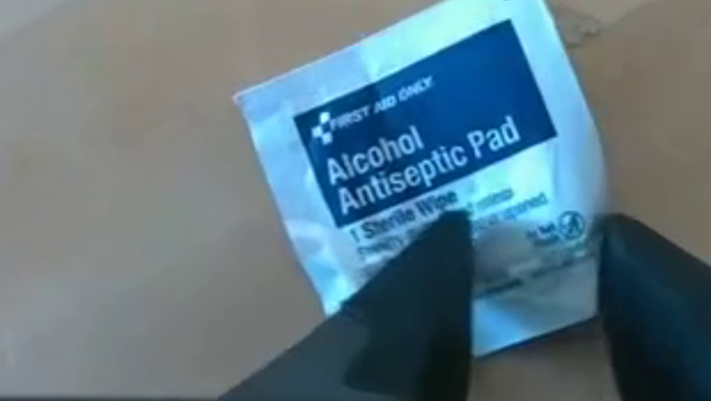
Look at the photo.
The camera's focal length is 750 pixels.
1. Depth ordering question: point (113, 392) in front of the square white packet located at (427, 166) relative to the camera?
Nope
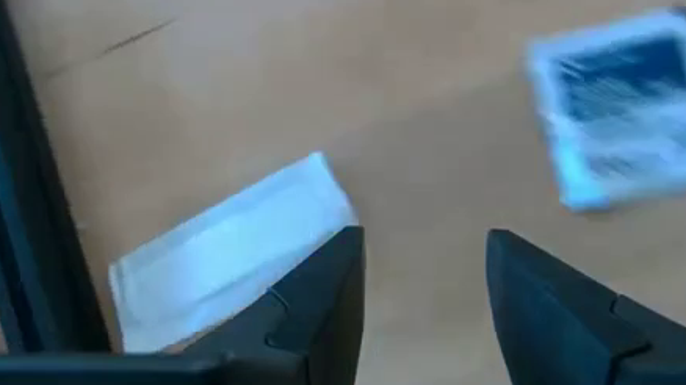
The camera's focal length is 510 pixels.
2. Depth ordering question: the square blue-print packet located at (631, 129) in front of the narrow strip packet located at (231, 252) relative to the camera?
Yep
